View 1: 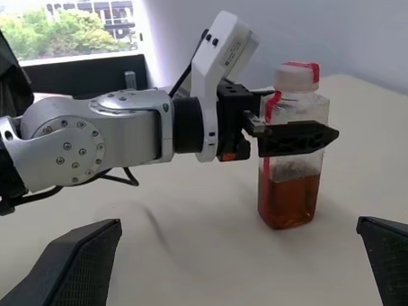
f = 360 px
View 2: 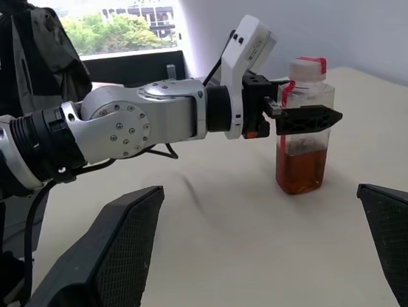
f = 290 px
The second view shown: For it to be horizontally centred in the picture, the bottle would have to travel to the left.
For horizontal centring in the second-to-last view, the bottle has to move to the left.
